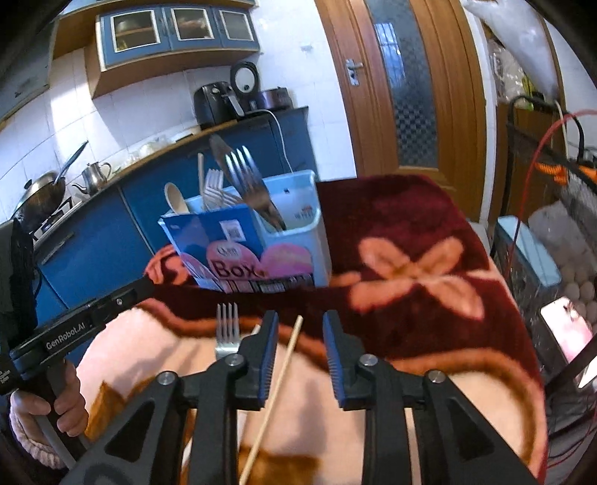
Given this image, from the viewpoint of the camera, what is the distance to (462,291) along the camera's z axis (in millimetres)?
187

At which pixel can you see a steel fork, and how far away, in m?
[226,329], 0.216 m

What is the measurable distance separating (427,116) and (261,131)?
0.941 metres

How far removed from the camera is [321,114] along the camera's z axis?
4.226ft

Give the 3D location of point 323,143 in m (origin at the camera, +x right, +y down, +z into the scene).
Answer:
(0.167, -0.793, 1.426)

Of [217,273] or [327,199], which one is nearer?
[217,273]

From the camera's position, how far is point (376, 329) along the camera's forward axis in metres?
0.188

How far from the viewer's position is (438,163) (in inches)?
43.50

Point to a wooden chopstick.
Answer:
(276,388)

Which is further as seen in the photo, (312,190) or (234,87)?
(234,87)

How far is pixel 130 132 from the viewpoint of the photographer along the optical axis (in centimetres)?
84.5

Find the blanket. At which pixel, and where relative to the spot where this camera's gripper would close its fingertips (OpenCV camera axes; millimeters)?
(403, 262), offset (127, -33, 134)

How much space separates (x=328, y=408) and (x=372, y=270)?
17.5 centimetres

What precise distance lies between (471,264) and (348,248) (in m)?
0.165

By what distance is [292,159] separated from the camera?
1.303 m

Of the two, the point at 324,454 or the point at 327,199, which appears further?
the point at 327,199

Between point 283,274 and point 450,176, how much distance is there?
137.4 centimetres

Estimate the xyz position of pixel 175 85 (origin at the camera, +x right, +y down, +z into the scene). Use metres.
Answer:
(-0.769, -1.078, 0.962)

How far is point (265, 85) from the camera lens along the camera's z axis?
128.1cm

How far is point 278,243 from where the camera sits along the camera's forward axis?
21.9 centimetres
